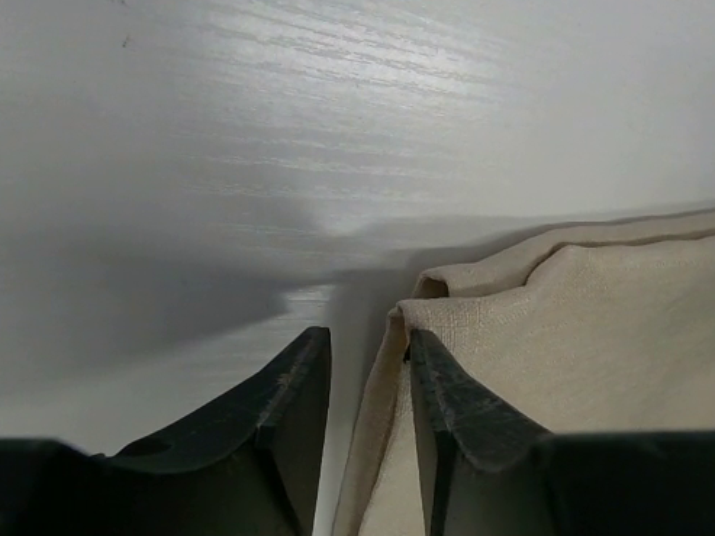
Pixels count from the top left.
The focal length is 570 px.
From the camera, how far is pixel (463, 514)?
about 0.049 m
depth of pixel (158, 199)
about 0.133 m
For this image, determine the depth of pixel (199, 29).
about 0.123 m
